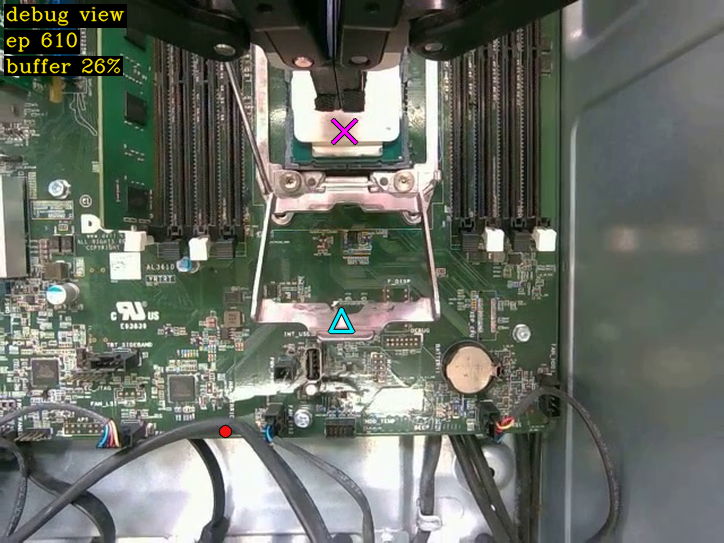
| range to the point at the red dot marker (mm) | 182 |
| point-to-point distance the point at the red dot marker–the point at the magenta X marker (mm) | 130 |
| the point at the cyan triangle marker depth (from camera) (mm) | 172 |
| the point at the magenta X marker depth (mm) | 178 |
